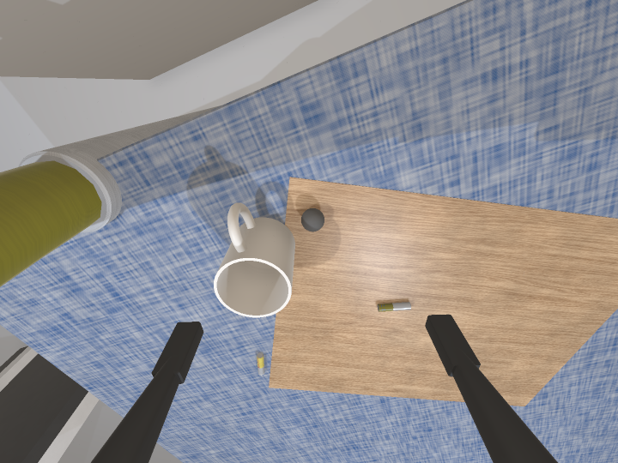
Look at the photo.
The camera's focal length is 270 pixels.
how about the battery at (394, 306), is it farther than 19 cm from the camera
Yes.
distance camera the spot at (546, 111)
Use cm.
It's 26 cm away.
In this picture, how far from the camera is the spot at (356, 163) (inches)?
Estimated at 11 in.
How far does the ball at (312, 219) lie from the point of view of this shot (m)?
The camera is 0.28 m from the ball at (312, 219).
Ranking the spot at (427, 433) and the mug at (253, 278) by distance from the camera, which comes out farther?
The spot at (427, 433) is more distant.
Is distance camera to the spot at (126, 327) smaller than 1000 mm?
Yes.
